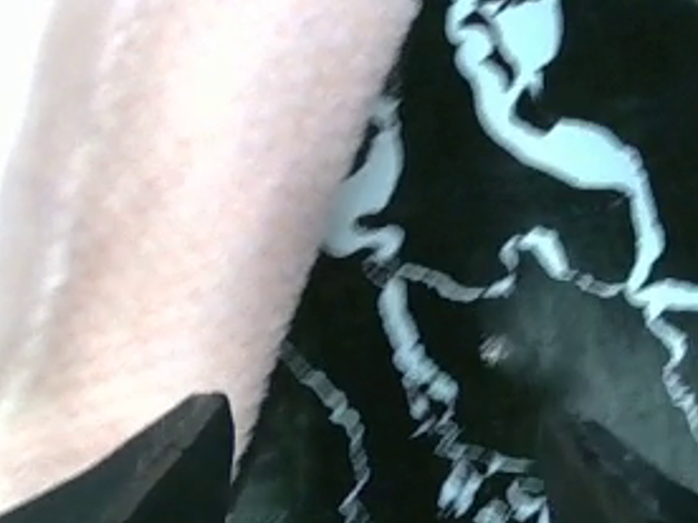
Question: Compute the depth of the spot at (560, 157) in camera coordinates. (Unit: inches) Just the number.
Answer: 7.6

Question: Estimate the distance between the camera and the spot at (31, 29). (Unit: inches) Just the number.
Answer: 7.3

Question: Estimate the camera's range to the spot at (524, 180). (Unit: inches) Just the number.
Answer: 7.6

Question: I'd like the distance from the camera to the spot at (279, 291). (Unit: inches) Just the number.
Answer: 7.2

